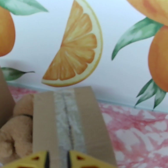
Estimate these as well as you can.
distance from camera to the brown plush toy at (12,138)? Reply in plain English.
278 millimeters, roughly.

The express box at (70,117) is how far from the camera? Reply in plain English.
Looks like 274 millimeters.

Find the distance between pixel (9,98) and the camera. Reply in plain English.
414 millimeters from the camera.

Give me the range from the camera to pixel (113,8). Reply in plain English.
About 326 millimeters.

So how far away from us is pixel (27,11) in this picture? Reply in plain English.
Close to 378 millimeters.

